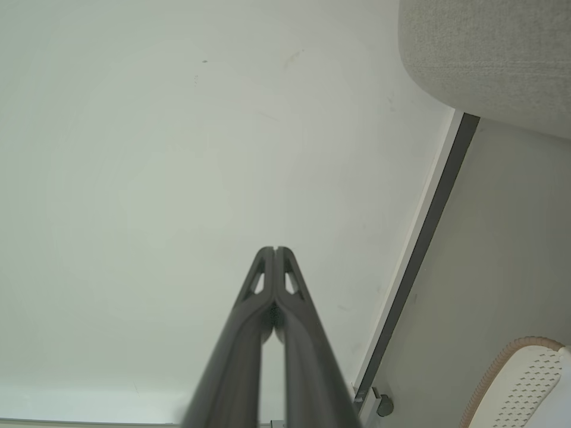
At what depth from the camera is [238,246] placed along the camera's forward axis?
73.8cm

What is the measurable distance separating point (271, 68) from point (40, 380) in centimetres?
120.2

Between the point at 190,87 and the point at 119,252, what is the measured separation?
0.434 meters

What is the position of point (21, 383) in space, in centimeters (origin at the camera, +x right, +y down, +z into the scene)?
(-90.3, 57.8, 89.3)

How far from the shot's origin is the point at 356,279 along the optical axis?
0.821 m

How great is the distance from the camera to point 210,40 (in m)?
0.543

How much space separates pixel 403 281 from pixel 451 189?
28.2 centimetres

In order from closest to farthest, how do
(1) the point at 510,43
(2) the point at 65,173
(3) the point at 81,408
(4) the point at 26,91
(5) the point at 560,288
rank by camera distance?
(1) the point at 510,43 → (5) the point at 560,288 → (4) the point at 26,91 → (2) the point at 65,173 → (3) the point at 81,408

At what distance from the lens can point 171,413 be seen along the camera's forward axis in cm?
102.0

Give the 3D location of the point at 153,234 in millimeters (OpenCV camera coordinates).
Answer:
(-322, 50, 703)

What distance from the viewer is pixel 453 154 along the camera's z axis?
67.6 centimetres

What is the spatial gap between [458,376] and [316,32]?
2.577 ft

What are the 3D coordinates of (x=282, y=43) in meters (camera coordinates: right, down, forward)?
(-0.006, -0.312, 0.556)

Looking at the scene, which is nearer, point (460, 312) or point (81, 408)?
point (460, 312)

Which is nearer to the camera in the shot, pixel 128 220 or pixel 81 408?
pixel 128 220

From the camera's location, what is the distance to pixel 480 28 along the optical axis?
221mm

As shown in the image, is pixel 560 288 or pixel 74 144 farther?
pixel 74 144

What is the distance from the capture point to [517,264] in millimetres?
528

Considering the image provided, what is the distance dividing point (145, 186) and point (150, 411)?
90.1 centimetres

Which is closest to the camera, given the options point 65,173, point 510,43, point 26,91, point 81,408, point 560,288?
point 510,43

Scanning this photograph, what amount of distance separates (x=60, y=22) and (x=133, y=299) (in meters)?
0.639

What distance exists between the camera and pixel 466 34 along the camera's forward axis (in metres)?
0.238

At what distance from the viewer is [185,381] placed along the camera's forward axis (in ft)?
3.119
